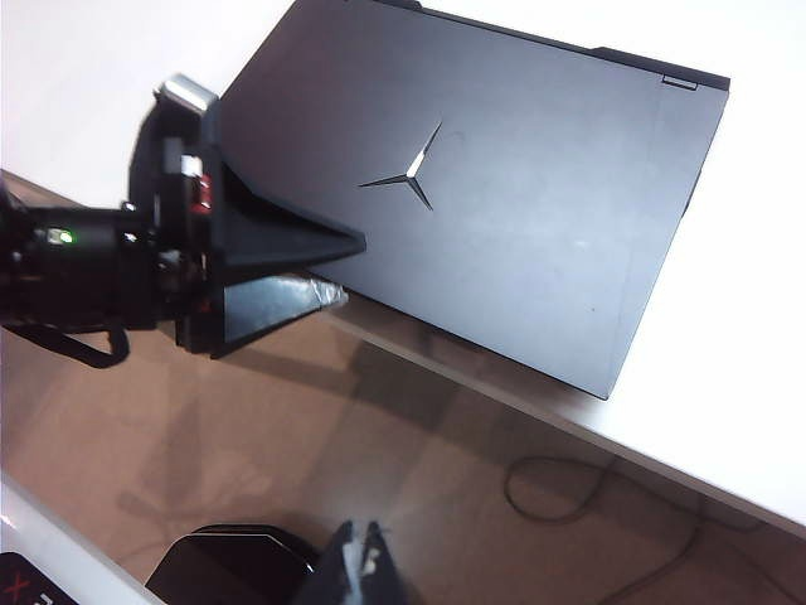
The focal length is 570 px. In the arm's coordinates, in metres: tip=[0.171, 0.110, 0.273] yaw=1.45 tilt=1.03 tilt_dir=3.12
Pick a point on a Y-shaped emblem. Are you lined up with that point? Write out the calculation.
Y-shaped emblem: pixel (411, 178)
Spot straight below the gripper: (497, 588)
Gap right in the picture ≈ -0.032 m
Gap up in the picture ≈ 0.255 m
Picture right, in the arm's axes = (cos(yaw), sin(yaw)) = (cos(1.45), sin(1.45)) = (0.121, 0.993)
Picture up, in the arm's axes = (-sin(yaw), cos(yaw)) = (-0.993, 0.121)
Move = gap right * picture right + gap up * picture up = -0.032 * (0.121, 0.993) + 0.255 * (-0.993, 0.121) = (-0.257, -0.001) m
Goal = tip + move = (0.171, 0.110) + (-0.257, -0.001) = (-0.086, 0.109) m
Distance to move = sqrt((-0.257)^2 + (-0.001)^2) = 0.257 m
Lined up (within 0.02 m)? 0.257 >= 0.02, so no
